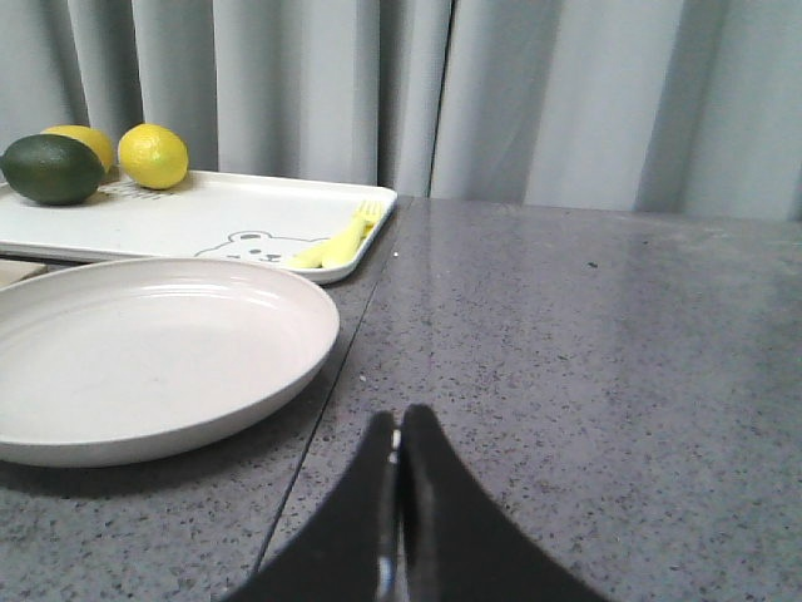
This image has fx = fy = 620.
From the tips of the fingers, how far forward along the approach axis is the plate at (134, 360)? Give it in centimeters. Format: JSON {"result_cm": 19.6}
How far is the plate at (134, 360) laterally from where the fingertips are? Give it in centimeters. Format: JSON Use signs: + is right. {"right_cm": -14.4}
